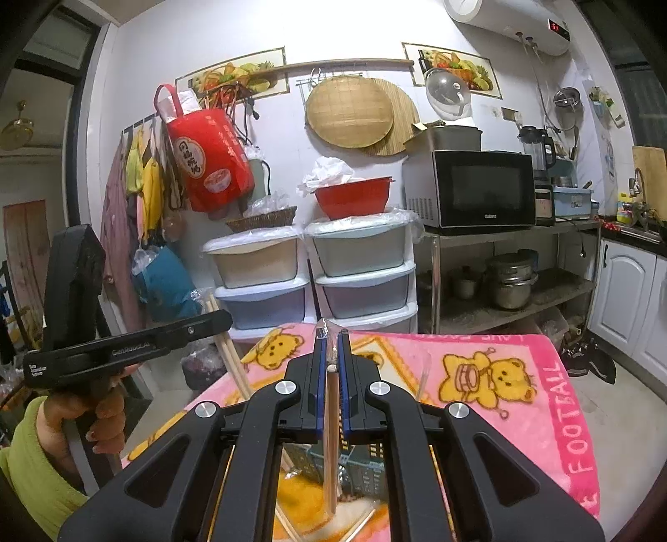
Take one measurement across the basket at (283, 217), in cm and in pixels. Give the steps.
True span ~ 22.5 cm
Opposite edges: (231, 229), (295, 215)
Span in the image = sqrt((295 - 231)**2 + (229 - 215)**2) = 66 px
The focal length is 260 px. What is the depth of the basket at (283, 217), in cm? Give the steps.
Depth = focal length * true span / span in the image = 260 * 22.5 / 66 = 88.6 cm
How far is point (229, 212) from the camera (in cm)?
102.0
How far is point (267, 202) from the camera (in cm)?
82.9
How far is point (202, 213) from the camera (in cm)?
103.5
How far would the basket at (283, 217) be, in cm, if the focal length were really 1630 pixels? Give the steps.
Depth = focal length * true span / span in the image = 1630 * 22.5 / 66 = 555.7 cm
